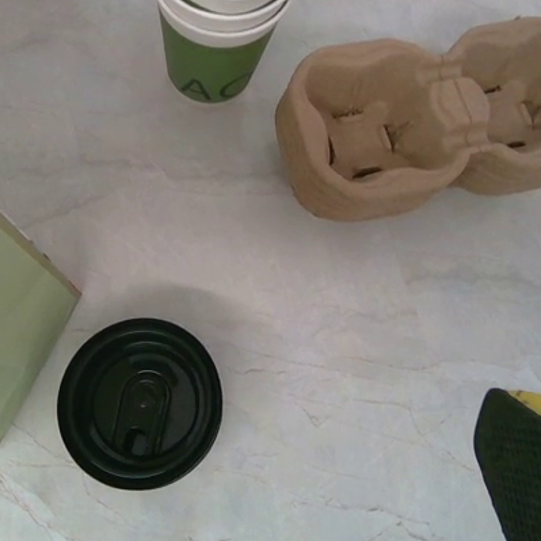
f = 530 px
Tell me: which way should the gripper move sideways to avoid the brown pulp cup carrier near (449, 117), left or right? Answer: left
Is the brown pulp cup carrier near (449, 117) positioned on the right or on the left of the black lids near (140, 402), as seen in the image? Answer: right
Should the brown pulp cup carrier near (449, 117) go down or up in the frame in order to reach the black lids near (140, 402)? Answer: down
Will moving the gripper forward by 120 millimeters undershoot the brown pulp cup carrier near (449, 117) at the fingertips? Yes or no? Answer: yes
